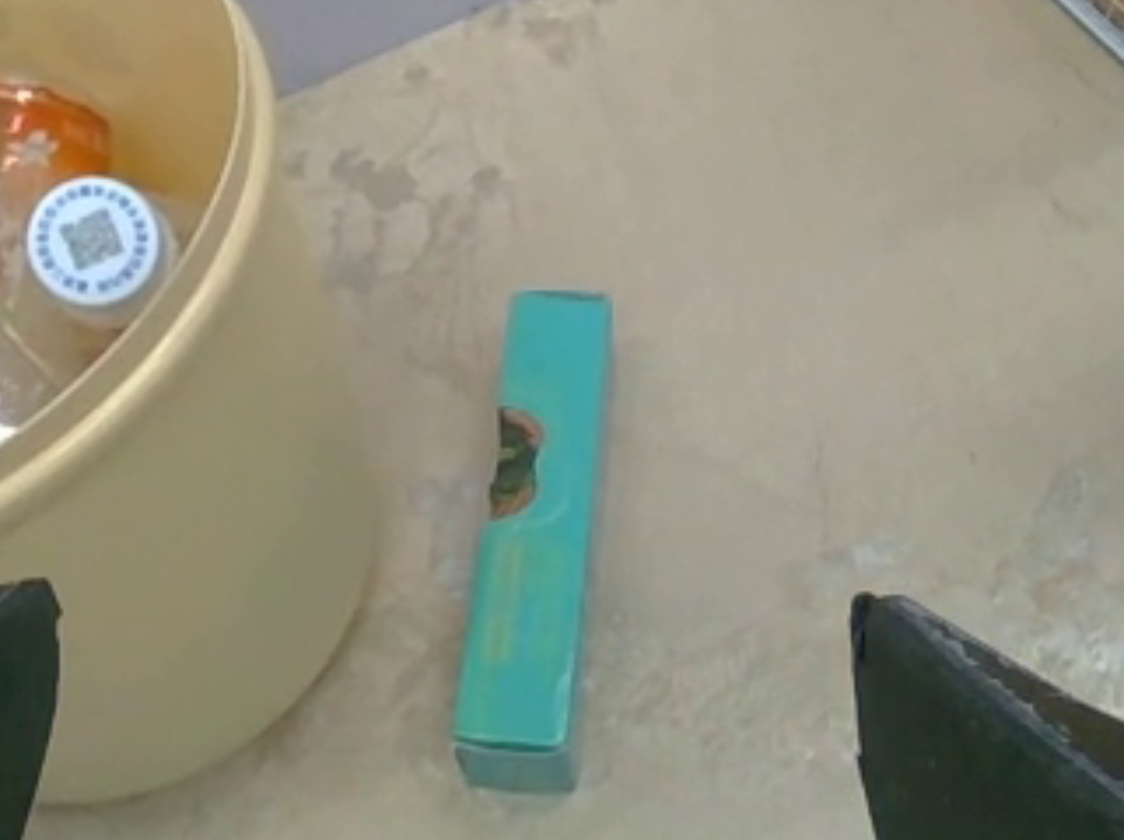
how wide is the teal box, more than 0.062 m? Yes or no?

no

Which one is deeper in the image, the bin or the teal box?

the teal box

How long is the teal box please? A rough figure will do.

approximately 0.19 m

